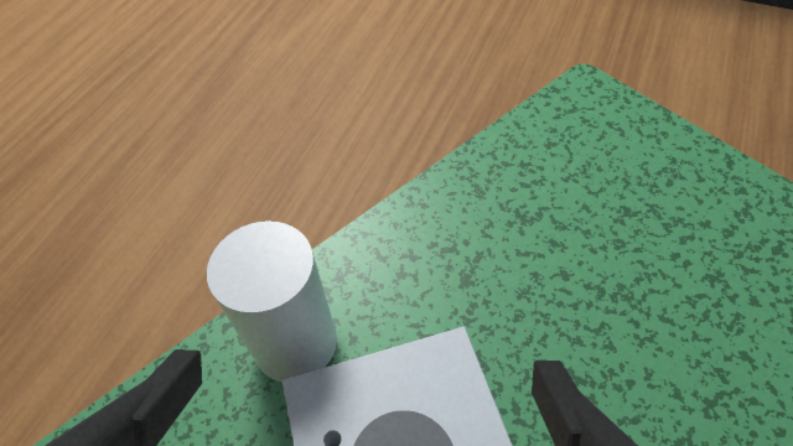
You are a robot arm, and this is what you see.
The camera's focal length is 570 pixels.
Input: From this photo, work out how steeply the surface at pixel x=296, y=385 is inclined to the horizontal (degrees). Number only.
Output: 0
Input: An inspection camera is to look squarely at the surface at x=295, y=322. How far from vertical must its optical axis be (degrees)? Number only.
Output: 90
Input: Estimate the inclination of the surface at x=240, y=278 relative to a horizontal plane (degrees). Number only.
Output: 0
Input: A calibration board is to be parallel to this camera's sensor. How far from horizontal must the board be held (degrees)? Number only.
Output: 36
